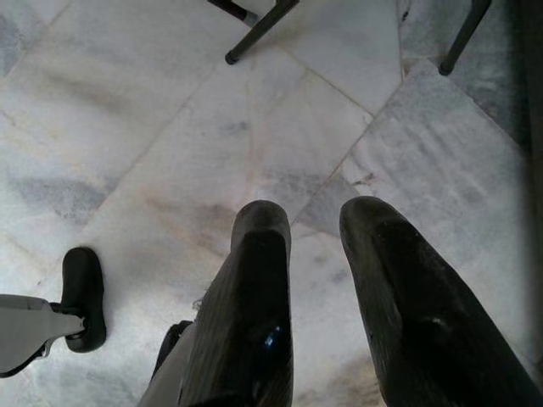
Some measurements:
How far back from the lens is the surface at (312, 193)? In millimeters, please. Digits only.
660

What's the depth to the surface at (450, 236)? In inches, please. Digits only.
25.9

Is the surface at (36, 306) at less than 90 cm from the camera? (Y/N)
Y

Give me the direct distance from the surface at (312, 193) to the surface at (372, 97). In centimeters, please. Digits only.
22.4

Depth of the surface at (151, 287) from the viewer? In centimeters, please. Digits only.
64.9

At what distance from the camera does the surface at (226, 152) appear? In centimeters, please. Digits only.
66.4

